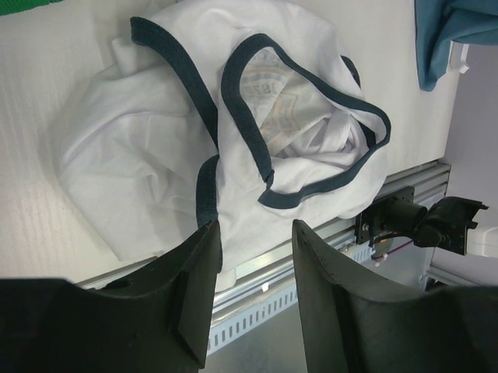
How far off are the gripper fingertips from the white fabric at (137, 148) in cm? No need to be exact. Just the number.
13
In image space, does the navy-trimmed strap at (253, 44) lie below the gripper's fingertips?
no
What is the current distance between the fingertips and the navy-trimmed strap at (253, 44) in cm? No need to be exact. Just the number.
20
